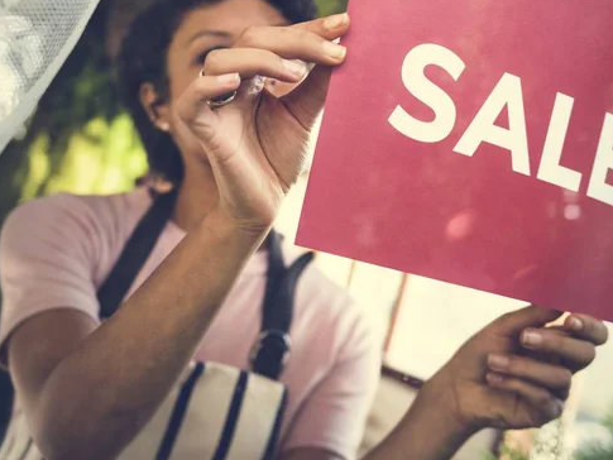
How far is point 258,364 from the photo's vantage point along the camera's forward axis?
0.85 meters

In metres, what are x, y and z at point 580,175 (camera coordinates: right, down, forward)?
(0.25, -0.05, 0.57)

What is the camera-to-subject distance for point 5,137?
1.98 ft

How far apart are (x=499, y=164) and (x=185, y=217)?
508mm

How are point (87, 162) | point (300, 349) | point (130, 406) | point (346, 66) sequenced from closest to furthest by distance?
point (346, 66) → point (130, 406) → point (300, 349) → point (87, 162)

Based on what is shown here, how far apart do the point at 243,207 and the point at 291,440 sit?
0.45 m

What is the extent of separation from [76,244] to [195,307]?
1.12ft

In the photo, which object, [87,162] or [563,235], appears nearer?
[563,235]

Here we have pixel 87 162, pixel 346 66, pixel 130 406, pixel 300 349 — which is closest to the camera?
pixel 346 66

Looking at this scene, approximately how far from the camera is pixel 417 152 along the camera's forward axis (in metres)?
0.54

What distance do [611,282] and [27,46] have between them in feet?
1.98

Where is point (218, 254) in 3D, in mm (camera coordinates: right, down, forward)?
(-82, 23, 574)

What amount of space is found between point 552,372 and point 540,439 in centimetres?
19

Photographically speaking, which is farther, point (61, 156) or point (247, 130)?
point (61, 156)

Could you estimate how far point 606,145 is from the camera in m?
0.58

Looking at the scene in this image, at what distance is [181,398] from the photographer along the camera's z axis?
793 mm

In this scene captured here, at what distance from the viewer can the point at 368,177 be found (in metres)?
0.53

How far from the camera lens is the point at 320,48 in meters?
0.51

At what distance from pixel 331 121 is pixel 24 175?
800 mm

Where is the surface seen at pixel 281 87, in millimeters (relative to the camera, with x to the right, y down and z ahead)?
(-29, -161, 711)

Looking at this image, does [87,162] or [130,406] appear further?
[87,162]

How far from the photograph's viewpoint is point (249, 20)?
0.84 m
